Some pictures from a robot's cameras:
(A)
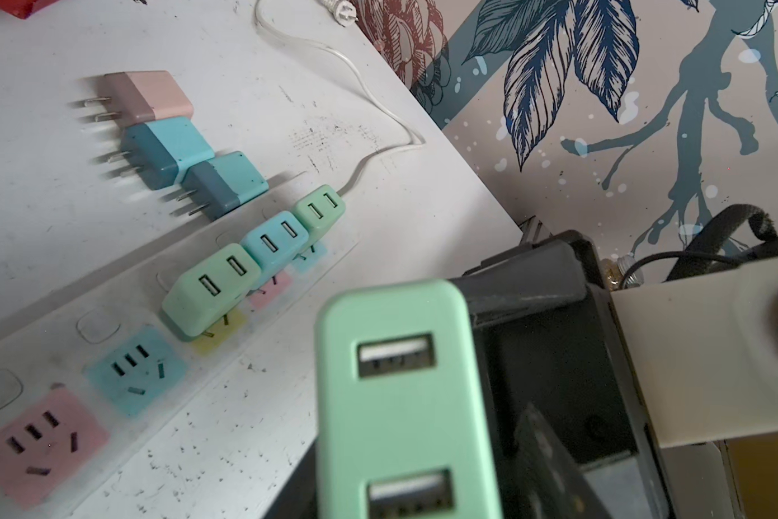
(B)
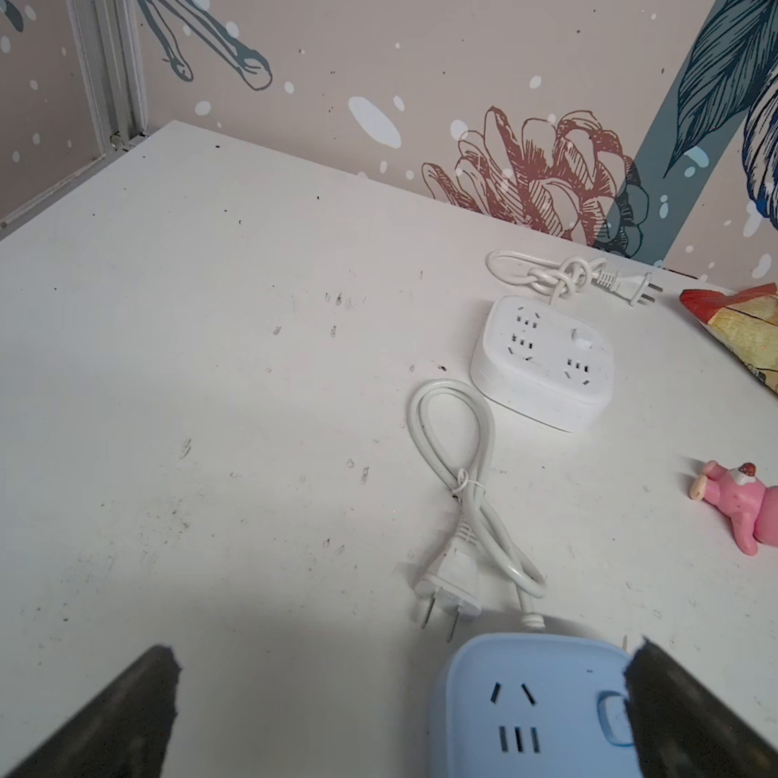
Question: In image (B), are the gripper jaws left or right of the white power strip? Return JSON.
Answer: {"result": "left"}

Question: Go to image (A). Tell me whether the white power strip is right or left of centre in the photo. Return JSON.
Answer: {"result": "left"}

